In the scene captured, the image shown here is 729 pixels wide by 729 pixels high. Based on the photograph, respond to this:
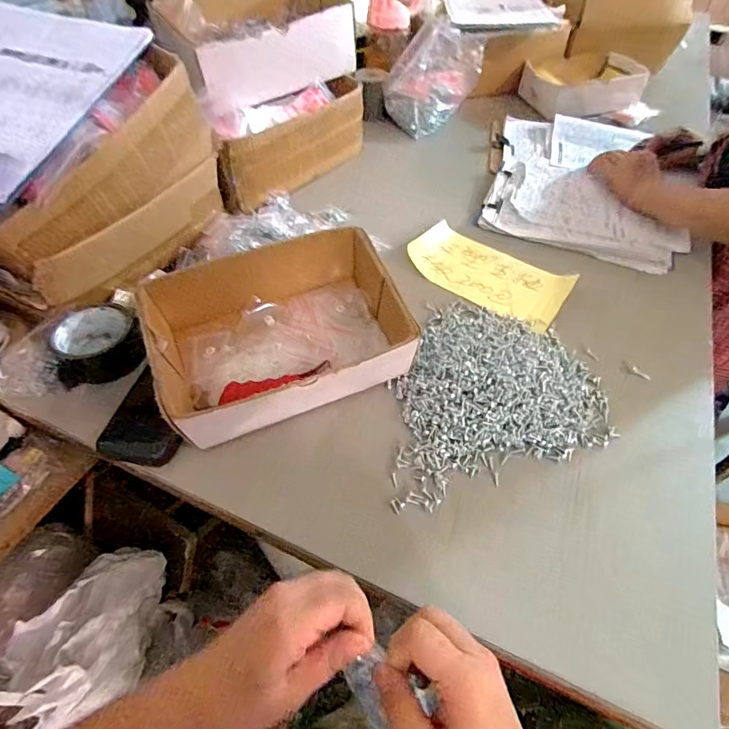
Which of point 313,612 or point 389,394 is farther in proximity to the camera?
point 389,394

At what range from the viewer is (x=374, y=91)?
3.133 feet

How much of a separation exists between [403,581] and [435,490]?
90mm

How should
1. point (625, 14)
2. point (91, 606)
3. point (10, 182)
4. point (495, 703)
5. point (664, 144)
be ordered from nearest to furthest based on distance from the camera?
point (495, 703) → point (10, 182) → point (91, 606) → point (664, 144) → point (625, 14)

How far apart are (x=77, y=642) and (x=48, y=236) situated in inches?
21.40

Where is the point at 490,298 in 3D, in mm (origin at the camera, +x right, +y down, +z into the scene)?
(181, -93, 616)

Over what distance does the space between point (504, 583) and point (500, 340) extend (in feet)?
0.878

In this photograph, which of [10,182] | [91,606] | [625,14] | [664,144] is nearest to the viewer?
[10,182]

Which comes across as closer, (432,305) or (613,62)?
(432,305)

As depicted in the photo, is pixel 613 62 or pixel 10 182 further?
pixel 613 62

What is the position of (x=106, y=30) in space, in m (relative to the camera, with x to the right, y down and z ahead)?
(-0.316, -0.411, 0.560)

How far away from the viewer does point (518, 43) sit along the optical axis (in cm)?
99.6

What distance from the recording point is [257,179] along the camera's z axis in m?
0.747

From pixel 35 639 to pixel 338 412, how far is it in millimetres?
581

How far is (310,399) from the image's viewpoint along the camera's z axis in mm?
490

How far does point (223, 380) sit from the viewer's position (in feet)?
1.637

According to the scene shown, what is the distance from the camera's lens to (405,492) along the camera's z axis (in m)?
0.433

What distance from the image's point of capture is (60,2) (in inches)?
27.17

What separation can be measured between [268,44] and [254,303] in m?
0.472

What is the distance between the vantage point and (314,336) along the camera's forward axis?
1.729 feet

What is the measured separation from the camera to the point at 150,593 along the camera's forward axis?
699 millimetres

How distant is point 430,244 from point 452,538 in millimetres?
451

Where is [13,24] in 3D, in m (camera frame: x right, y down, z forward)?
(-0.431, -0.418, 0.567)
